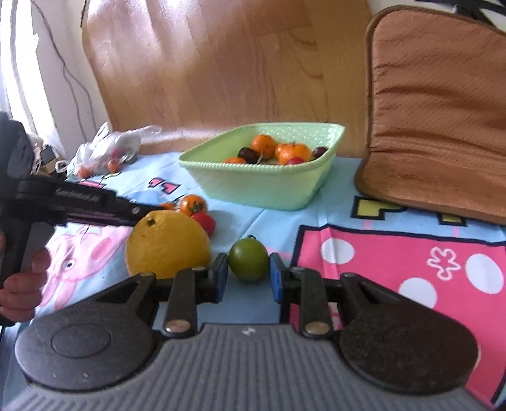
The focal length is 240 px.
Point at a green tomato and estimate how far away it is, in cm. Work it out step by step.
Position in the image: (248, 256)
Edges: (230, 268), (267, 252)
Apparent size = √((267 - 230)² + (268 - 252)²) = 40 px
Real size ≈ 2.3 cm
Depth = focal length · real size / apparent size = 240 · 2.3 / 40 = 13.8 cm
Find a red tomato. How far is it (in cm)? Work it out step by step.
Position in the image: (209, 221)
Edges: (197, 212), (214, 230)
Apparent size = √((214 - 197)² + (230 - 212)²) = 25 px
Real size ≈ 2.2 cm
Depth = focal length · real size / apparent size = 240 · 2.2 / 25 = 21.1 cm
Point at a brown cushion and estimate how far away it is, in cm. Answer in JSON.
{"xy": [436, 96], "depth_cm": 21.3}
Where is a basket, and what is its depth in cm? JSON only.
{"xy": [278, 187], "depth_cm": 20.5}
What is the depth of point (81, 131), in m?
0.679
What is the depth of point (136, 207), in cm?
17.0
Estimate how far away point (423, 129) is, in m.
0.245
